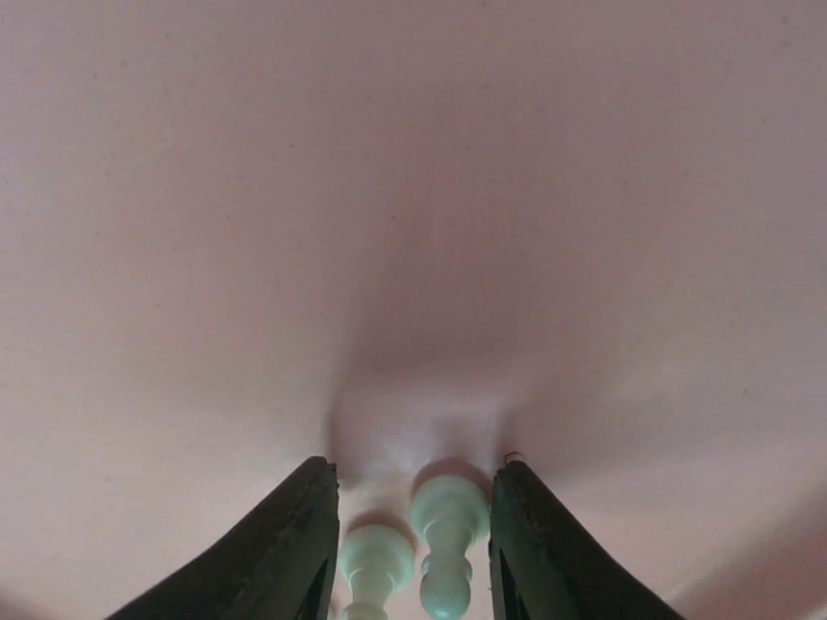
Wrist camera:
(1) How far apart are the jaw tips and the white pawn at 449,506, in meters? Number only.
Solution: 0.006
